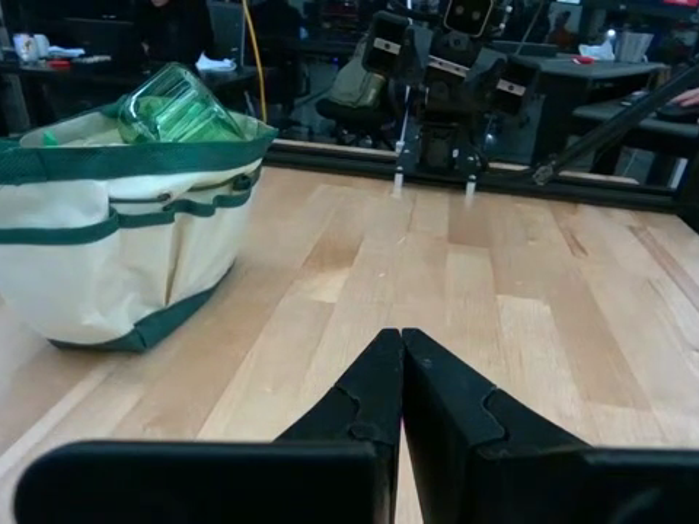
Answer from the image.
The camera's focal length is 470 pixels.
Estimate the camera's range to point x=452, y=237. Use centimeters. 54.4 cm
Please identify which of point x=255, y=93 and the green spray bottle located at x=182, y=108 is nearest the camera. the green spray bottle located at x=182, y=108
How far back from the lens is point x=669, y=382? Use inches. 13.3 in
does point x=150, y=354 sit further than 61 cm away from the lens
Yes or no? no
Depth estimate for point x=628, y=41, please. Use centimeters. 135.1 cm
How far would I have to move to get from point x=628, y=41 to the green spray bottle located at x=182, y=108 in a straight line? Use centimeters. 147.8 cm
